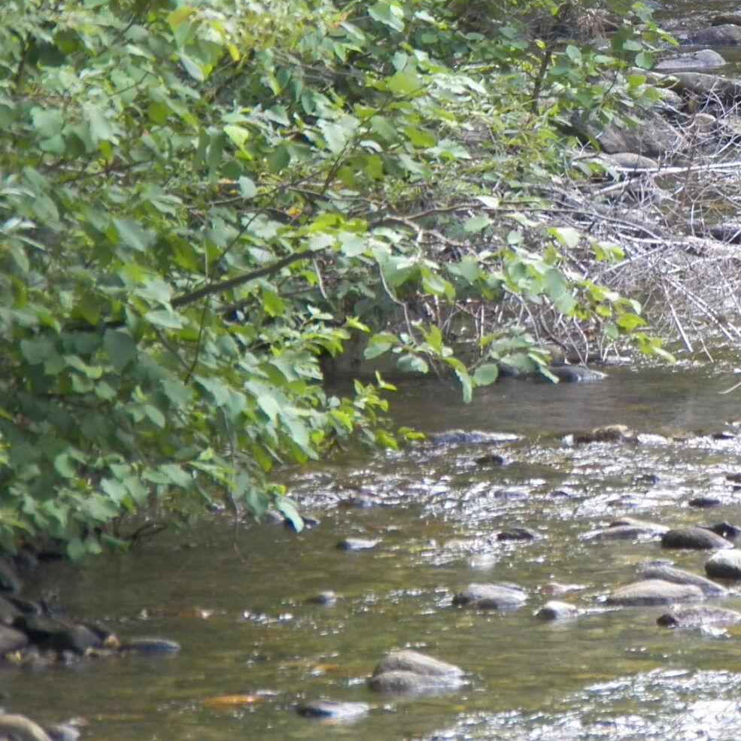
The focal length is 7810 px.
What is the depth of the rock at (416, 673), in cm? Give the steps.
Opposite edges: (369, 676), (465, 679)
True size ≈ 22.6 cm
Size in the image = √((465 - 369)² + (679 - 676)²) = 96 px
Depth = focal length × true size / size in the image = 7810 × 22.6 / 96 = 1838.6 cm
